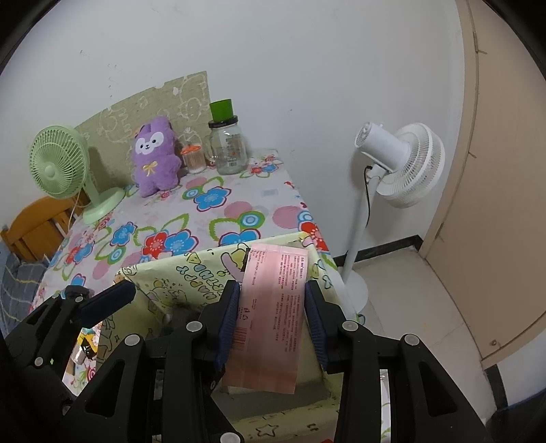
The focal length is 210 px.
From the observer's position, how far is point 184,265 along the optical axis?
177mm

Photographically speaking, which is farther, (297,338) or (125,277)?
(125,277)

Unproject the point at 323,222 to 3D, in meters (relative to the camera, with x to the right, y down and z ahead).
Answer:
(0.217, -0.049, 0.858)

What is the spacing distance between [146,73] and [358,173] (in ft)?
2.61

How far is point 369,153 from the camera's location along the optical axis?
0.52 metres

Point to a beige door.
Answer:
[505,170]

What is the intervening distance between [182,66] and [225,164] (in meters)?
0.33

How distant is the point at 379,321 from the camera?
887 mm

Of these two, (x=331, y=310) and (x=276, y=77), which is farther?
(x=276, y=77)

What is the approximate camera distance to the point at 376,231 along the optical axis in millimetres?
1005

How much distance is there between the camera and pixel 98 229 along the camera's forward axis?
0.41m

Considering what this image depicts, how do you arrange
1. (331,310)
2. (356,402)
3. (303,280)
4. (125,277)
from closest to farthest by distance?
(356,402) < (331,310) < (303,280) < (125,277)

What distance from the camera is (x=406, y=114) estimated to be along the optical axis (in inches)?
22.73

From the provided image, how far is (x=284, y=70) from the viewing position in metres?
0.46

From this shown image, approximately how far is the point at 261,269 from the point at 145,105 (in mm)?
622

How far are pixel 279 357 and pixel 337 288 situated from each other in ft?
0.22

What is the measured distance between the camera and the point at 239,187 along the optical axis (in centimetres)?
45.1

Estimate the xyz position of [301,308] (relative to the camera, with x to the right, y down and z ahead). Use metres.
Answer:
(0.017, 0.041, 0.111)

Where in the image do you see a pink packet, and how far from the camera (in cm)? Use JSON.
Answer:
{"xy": [273, 307], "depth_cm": 11.1}
